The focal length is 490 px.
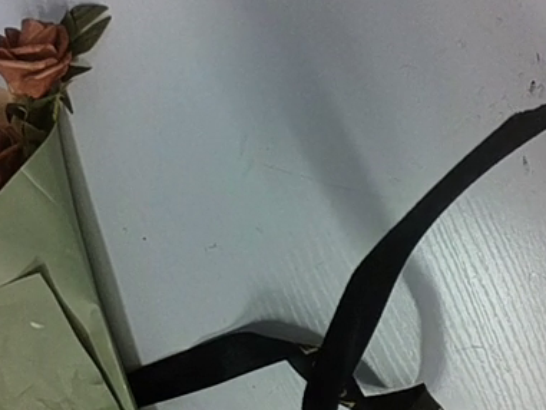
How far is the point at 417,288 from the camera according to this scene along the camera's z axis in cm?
22.4

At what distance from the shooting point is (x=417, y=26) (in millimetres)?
196

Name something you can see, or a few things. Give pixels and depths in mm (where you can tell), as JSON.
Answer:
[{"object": "ribbon", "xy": [358, 304]}, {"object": "olive-green paper cone", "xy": [9, 347], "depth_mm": 241}]

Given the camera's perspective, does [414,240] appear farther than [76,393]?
No

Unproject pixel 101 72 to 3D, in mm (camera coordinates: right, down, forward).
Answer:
(-92, -71, 248)

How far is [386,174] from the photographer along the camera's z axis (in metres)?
0.22

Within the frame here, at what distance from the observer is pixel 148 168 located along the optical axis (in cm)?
25.2

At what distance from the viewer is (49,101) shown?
0.24 metres

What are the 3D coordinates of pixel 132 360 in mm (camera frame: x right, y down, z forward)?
(-88, 95, 289)

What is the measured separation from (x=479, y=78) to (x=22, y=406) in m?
0.30

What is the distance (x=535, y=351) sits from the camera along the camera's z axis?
21.3 cm

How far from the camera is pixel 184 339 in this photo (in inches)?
10.70

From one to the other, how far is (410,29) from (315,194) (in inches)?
3.39

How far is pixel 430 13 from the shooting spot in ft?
0.63

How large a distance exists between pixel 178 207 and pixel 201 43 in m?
0.08

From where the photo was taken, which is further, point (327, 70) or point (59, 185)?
point (59, 185)

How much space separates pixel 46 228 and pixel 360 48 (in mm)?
178

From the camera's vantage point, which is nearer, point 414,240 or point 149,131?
point 414,240
